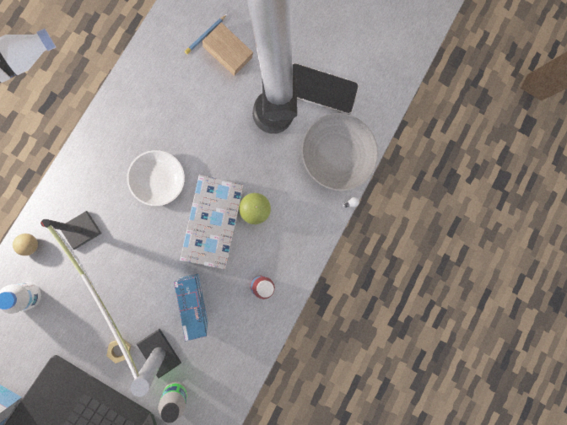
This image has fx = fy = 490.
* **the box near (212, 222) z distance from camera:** 0.950 meters
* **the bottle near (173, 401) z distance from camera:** 0.845 meters
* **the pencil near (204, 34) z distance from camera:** 1.011 meters
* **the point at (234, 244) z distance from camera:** 0.989 meters
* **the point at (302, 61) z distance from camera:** 1.045 meters
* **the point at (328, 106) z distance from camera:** 1.036 meters
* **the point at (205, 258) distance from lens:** 0.942 meters
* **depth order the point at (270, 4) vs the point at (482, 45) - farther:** the point at (482, 45)
